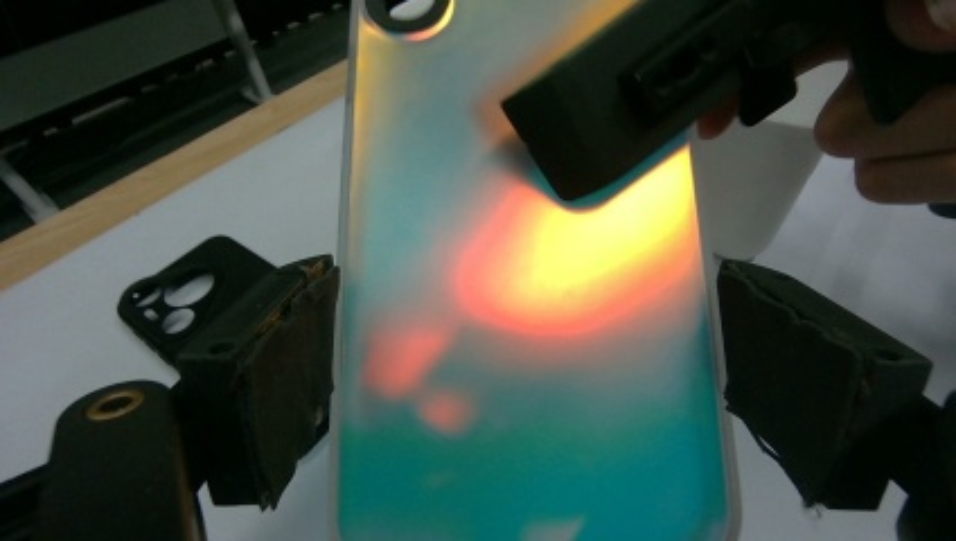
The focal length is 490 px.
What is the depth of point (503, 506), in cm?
8.0
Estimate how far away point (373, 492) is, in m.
0.08
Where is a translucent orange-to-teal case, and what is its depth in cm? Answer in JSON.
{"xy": [528, 422], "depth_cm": 8.3}
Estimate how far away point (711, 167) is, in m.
0.24
